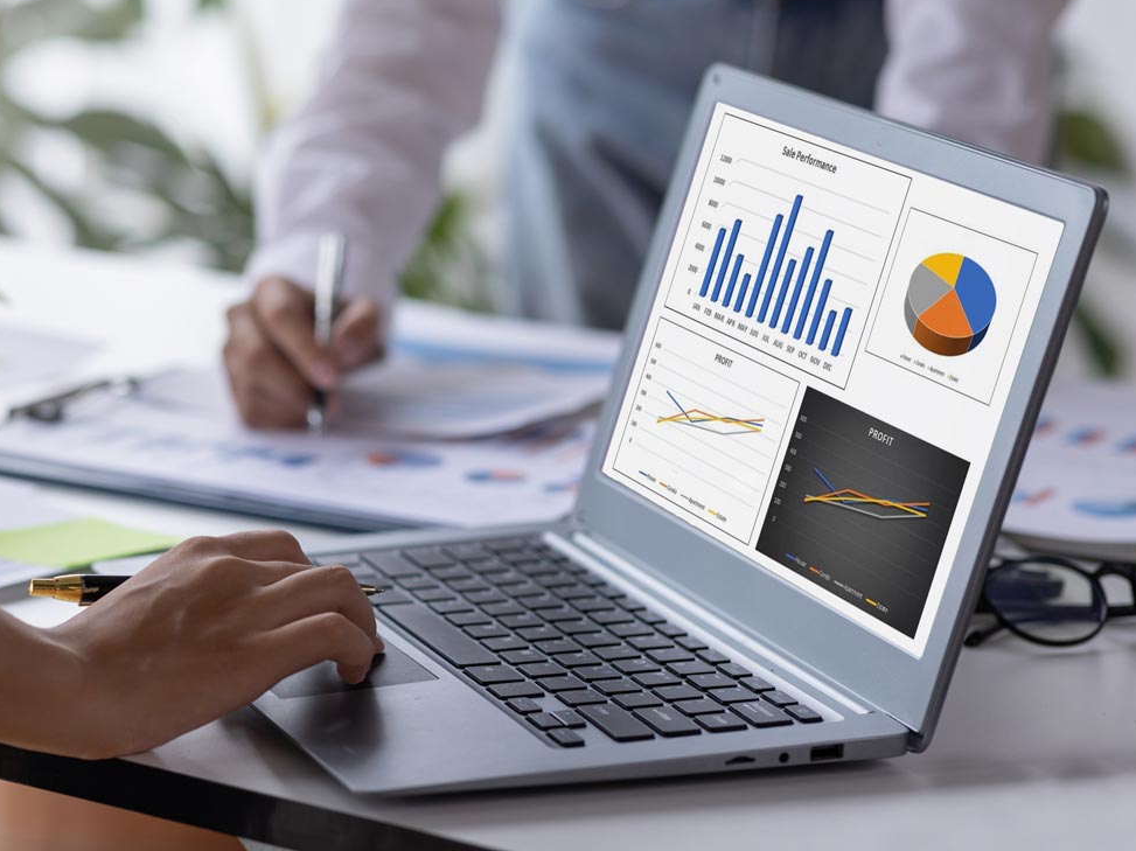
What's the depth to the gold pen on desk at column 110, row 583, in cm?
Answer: 98.4 centimetres
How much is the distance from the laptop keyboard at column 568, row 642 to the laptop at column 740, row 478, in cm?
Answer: 10.5 centimetres
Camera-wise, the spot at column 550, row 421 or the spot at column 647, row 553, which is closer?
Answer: the spot at column 647, row 553
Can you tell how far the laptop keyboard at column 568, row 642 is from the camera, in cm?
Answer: 98.4 centimetres
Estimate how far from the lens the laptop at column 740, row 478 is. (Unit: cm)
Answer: 102.2 centimetres
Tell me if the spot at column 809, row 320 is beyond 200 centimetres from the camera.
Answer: nope
